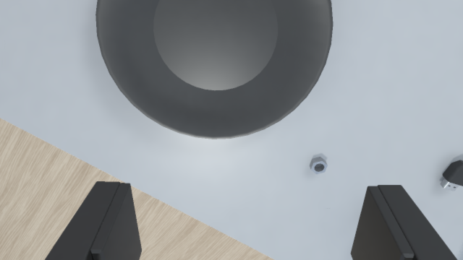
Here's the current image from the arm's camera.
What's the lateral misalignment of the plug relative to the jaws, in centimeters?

Approximately 18.7 cm right.

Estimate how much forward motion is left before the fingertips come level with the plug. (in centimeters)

About 18.2 cm along the axis.

